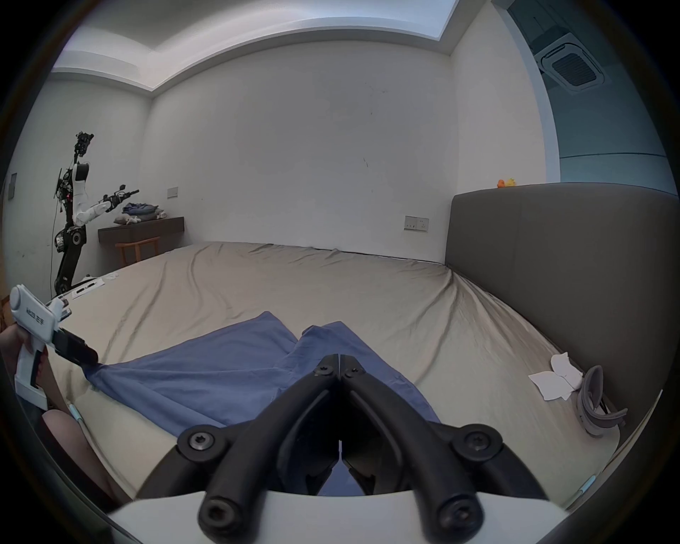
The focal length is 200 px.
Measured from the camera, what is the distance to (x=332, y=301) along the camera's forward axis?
0.65 metres

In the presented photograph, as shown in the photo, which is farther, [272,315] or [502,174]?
[502,174]

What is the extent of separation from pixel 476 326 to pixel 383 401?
0.61 metres

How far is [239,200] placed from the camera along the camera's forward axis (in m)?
1.40

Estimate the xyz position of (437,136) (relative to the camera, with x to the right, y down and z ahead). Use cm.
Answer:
(70.9, -98.5, 113.0)

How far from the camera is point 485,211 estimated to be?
0.82 m

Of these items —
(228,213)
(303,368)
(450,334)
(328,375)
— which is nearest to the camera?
(328,375)

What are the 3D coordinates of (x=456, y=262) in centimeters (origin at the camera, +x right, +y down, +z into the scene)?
(74.4, -6.2, 114.6)

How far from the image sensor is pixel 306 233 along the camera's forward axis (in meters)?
1.43

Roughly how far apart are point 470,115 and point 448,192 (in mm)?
609

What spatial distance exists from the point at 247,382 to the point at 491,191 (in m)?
1.19

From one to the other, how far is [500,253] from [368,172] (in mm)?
975

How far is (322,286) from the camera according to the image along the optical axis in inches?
30.27

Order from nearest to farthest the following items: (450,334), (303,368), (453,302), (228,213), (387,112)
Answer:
1. (303,368)
2. (450,334)
3. (453,302)
4. (387,112)
5. (228,213)

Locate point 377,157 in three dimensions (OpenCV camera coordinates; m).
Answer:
(0.257, -0.791, 1.231)

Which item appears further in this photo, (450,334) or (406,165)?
(406,165)

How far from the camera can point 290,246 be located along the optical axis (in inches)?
56.63

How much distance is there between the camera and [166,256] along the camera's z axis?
1.00m

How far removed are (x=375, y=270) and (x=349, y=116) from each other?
3.651ft

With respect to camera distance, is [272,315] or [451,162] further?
[451,162]

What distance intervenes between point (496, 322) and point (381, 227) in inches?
39.50

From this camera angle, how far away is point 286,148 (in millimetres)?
1257

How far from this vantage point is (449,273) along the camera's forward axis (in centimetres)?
107.5
